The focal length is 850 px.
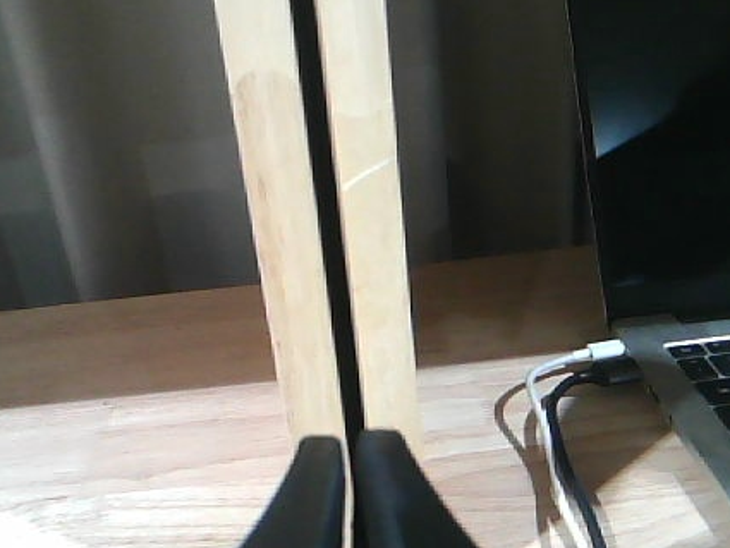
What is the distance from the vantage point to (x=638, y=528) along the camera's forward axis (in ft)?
1.099

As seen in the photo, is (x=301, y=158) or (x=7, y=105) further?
(x=7, y=105)

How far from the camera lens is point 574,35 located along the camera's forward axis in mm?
452

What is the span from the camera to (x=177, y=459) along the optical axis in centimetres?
40.1

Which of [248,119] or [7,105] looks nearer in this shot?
[248,119]

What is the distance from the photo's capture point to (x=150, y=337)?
20.40 inches

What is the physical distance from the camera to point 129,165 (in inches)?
24.28

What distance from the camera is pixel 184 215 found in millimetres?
635

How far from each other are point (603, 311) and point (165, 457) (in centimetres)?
25.5

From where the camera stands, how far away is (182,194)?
0.629 metres

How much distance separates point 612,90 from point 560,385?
6.35 inches

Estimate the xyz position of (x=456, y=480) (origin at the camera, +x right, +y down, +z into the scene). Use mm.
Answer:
(40, 90, 370)

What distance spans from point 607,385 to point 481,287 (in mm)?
136

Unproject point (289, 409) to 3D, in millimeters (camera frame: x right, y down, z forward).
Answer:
(-21, 38, 236)

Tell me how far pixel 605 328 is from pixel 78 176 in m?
0.382

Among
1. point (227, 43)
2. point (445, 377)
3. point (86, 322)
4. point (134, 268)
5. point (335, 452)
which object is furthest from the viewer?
point (134, 268)

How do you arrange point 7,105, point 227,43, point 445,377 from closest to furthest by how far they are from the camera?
point 227,43 < point 445,377 < point 7,105

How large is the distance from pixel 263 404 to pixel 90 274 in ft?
0.855

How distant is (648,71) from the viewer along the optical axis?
1.482 ft

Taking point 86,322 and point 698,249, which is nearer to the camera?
point 698,249

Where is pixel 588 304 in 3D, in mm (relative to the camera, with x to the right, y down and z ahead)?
(130, 18, 499)

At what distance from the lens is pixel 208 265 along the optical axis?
64.8 centimetres
